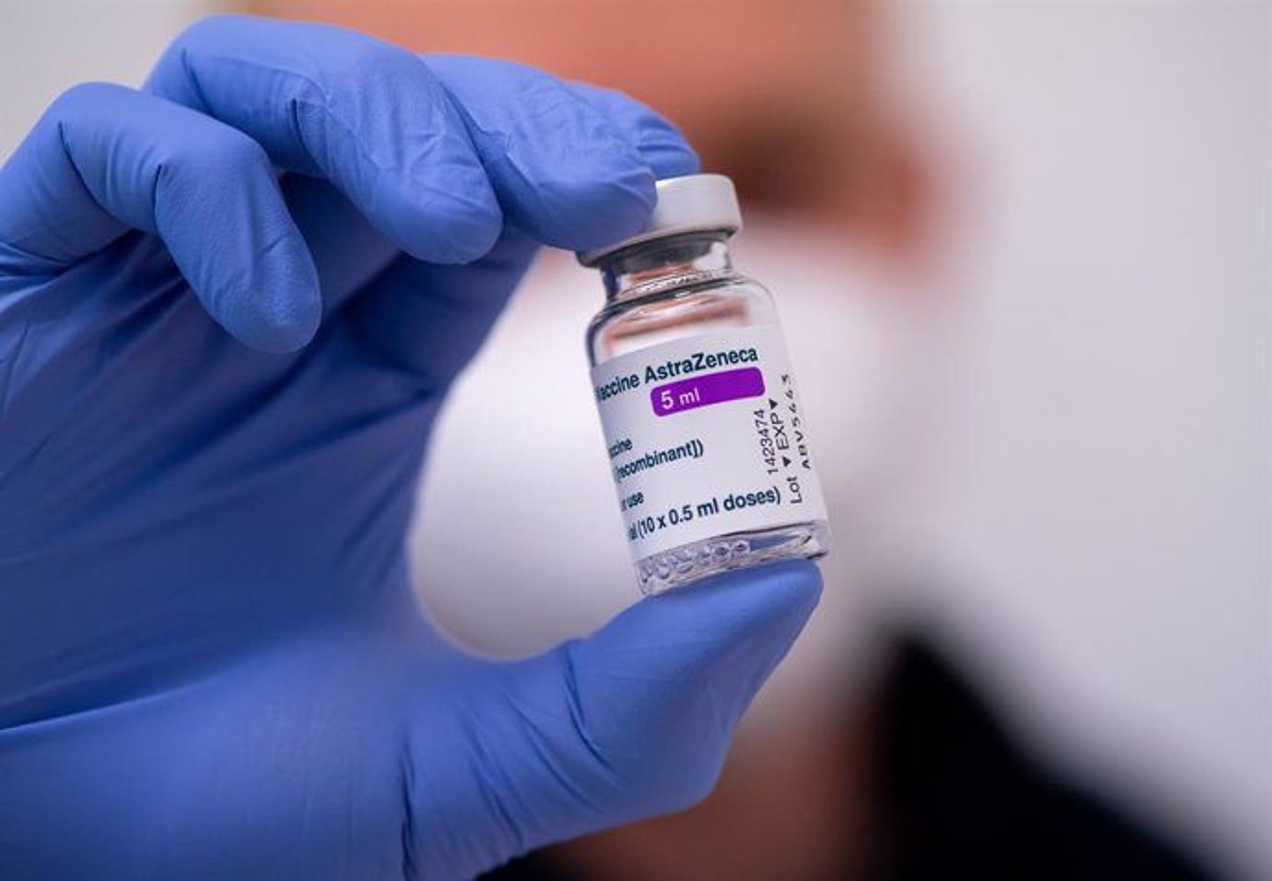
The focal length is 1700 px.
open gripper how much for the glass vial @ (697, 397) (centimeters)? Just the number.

2.3

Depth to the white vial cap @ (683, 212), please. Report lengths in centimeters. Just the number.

20.2

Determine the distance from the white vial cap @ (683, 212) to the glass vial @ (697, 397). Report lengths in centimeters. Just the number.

2.3

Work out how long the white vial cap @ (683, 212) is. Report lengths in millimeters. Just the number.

20

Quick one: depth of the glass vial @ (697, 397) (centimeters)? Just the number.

19.5

